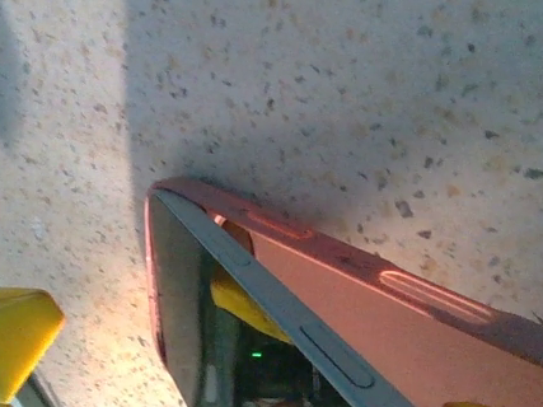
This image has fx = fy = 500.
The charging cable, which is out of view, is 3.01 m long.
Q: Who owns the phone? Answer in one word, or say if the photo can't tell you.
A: Unknown
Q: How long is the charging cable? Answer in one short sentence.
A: The charging cable is 3.01 m long.
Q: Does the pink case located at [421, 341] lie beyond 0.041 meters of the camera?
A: yes
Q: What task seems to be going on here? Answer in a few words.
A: Putting a phone in or out of its case
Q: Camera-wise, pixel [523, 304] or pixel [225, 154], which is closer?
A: pixel [523, 304]
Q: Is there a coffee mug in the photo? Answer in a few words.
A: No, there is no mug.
